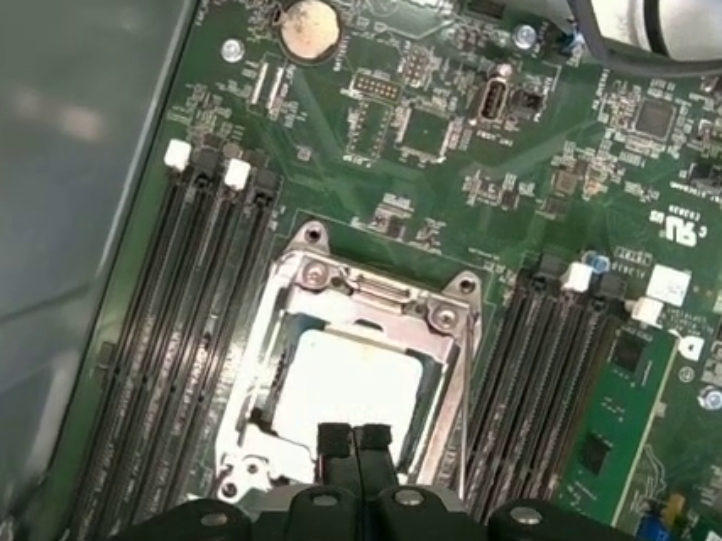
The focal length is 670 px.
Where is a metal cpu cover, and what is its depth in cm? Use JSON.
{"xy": [350, 344], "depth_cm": 22.4}
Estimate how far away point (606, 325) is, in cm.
22.4
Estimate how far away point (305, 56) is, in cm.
22.7
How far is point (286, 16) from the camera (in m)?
0.227
